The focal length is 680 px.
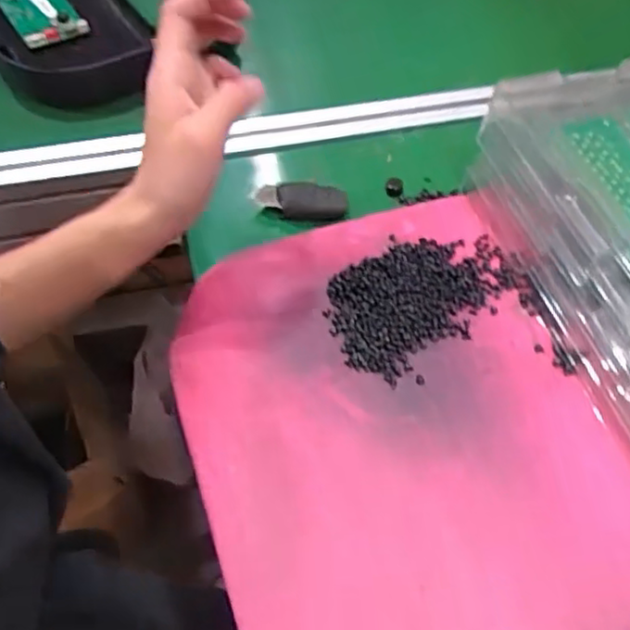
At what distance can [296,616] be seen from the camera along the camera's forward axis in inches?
13.85

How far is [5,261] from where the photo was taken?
0.444 meters

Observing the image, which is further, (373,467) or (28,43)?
(28,43)

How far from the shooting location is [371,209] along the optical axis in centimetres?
54.4

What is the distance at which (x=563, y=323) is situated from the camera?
1.482 feet

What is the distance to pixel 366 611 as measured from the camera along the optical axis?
35.3 cm

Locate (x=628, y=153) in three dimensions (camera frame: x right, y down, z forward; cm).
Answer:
(21.7, -11.2, 46.8)

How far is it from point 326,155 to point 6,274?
0.271 meters

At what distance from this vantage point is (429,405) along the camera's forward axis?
43.3cm

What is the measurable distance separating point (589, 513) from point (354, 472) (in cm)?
13.7

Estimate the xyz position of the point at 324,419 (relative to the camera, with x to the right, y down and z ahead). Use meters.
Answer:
(0.006, 0.065, 0.424)

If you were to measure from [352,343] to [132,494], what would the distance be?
2.435ft

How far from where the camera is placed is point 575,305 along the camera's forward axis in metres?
0.441

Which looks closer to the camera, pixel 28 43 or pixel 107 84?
pixel 107 84

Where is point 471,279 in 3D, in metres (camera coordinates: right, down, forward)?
(0.112, -0.026, 0.486)

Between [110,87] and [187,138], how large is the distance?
10.84 inches

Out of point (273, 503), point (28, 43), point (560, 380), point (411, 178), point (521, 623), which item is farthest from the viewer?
point (28, 43)

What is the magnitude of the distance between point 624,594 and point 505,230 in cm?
26.7

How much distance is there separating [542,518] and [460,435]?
0.218ft

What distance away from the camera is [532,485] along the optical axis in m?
0.398

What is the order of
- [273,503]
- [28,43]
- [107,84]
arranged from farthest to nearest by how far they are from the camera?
[28,43]
[107,84]
[273,503]

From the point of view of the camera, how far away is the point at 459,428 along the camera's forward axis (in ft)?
1.385

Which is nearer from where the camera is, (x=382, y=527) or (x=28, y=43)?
(x=382, y=527)
